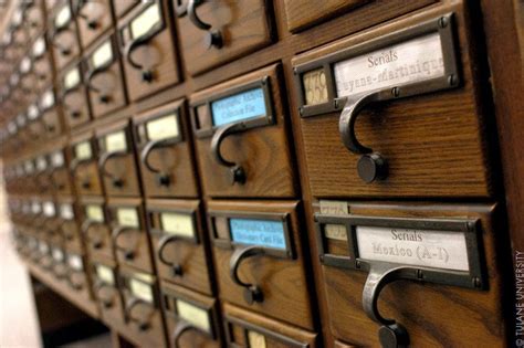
The wooden drawer near (401, 125) width?
A) 281 mm
B) 134 mm
C) 589 mm
B

Is the breadth of the drawer label holder near (378, 80) smaller than 170 mm?
A) No
B) Yes
B

please estimate depth for the blue label card near (258, 232)
A) 319 mm
B) 1216 mm
C) 498 mm
D) 778 mm
D

Please tell me how long the white label card near (414, 246) is.
A) 52 mm
B) 85 mm
C) 32 mm
B

Pick the farther one: the curved metal handle near (218, 155) or the wooden drawer near (401, 125).
A) the curved metal handle
B) the wooden drawer
A

